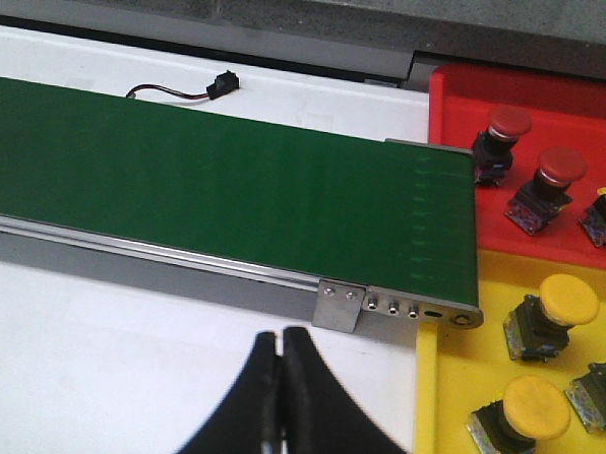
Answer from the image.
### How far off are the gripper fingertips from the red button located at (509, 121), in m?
0.407m

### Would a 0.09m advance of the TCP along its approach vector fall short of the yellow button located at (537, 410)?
yes

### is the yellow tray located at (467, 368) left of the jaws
no

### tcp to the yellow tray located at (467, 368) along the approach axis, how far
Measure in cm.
23.1cm

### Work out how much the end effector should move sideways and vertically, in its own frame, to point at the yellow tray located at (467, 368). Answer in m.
right: 0.142m, down: 0.164m

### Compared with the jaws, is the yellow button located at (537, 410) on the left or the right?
right

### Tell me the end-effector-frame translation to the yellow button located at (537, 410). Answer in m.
right: 0.147m, down: 0.130m, forward: 0.143m

